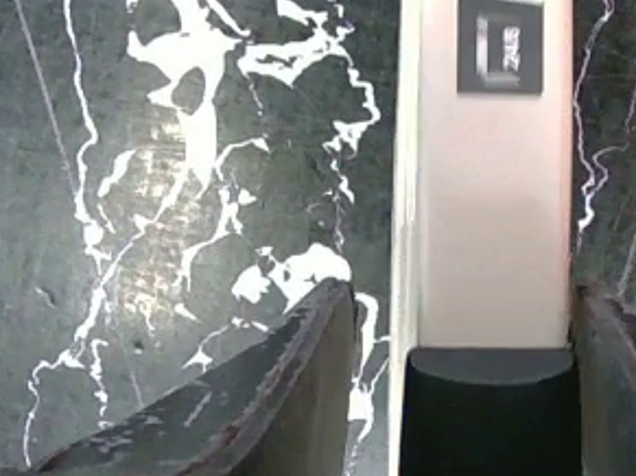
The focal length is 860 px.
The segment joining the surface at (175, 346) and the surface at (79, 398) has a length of 24mm.
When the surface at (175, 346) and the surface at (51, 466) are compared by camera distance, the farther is the surface at (175, 346).
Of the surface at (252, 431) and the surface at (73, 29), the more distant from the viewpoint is the surface at (73, 29).
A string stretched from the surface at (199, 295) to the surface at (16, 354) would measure 42mm.
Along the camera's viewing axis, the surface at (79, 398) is 197mm out.
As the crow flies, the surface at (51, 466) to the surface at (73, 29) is 119mm.
